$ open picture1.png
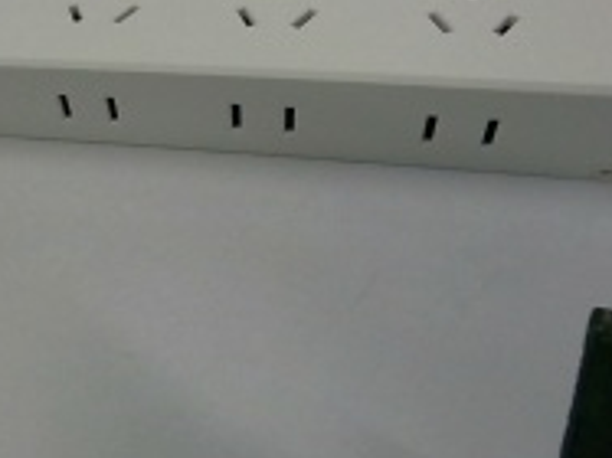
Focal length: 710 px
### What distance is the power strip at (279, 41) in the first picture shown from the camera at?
I'd estimate 6.8 inches.

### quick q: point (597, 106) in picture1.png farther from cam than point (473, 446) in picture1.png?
yes

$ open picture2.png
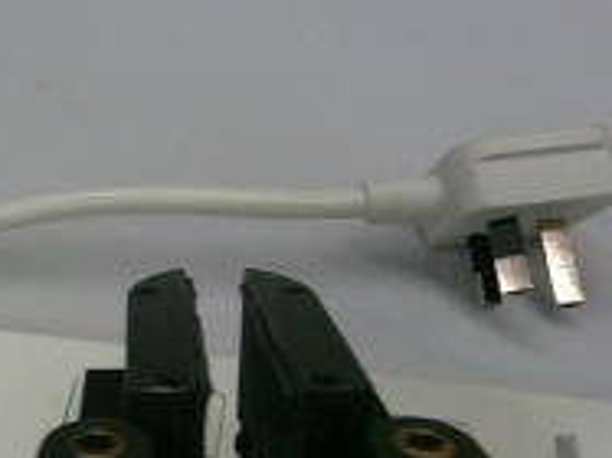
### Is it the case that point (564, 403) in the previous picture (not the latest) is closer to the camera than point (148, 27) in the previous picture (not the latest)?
yes

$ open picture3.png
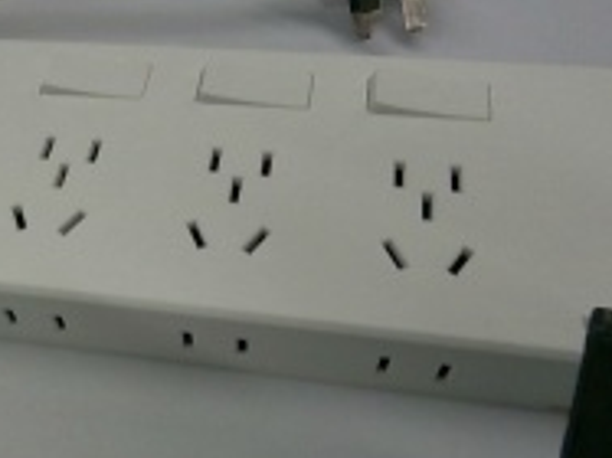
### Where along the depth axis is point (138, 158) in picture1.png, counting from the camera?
Its depth is about 7.1 inches.

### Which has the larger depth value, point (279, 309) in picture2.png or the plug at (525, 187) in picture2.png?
The plug at (525, 187) in picture2.png, I'd say.

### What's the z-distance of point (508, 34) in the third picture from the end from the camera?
It's about 6.8 inches away.

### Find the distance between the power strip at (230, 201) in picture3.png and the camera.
Its depth is about 6.9 inches.

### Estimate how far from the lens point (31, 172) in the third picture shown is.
6.8 inches, roughly.

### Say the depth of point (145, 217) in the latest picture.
Point (145, 217) in the latest picture sits about 6.6 inches away.

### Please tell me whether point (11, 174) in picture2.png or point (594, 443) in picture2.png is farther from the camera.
Probably point (11, 174) in picture2.png.

